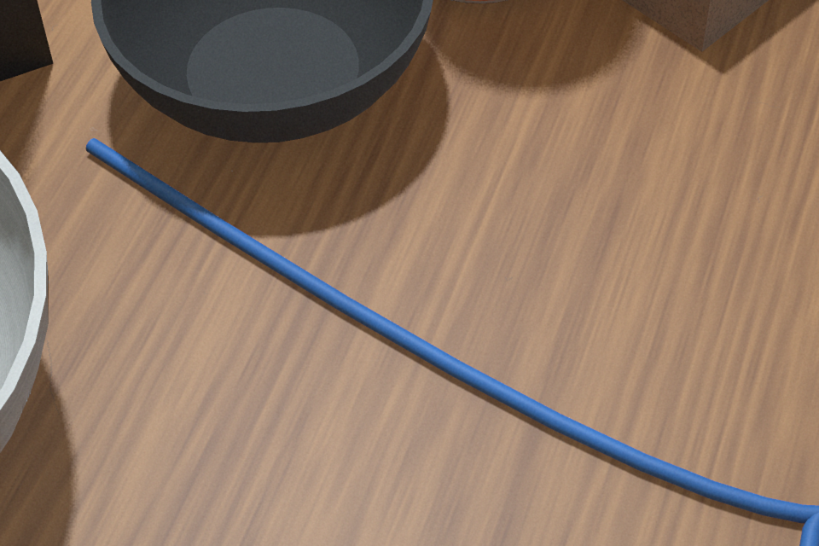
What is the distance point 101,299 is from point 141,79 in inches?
2.57

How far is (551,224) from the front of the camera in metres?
0.515

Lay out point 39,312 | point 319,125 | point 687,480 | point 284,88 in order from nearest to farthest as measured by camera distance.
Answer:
point 39,312
point 687,480
point 319,125
point 284,88

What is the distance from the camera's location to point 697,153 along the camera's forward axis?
531mm

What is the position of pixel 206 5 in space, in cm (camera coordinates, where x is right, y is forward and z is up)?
(-6.7, 56.4, 8.8)

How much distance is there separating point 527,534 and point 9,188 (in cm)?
16.5

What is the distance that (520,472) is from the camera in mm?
462

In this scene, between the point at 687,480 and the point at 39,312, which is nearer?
the point at 39,312

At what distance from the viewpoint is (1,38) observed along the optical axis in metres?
0.544

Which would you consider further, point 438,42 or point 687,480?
point 438,42

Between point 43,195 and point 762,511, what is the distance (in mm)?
235

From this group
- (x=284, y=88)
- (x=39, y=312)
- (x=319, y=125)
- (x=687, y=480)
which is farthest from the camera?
(x=284, y=88)

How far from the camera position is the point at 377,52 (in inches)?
21.59

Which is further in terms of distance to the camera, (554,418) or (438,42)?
(438,42)

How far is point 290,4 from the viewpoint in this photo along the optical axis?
56.9 cm

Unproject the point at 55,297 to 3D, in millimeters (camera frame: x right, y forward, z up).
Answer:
(-104, 502, -7)

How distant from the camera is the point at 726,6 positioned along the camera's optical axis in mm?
551

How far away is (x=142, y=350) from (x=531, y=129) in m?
0.142

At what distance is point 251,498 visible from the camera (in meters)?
0.459

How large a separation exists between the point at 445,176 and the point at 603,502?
0.402 feet

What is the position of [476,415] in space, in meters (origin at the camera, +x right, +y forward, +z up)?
(0.018, 0.474, -0.039)

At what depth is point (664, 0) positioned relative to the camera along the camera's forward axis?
55.6 cm

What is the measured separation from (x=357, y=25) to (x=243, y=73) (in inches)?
1.60
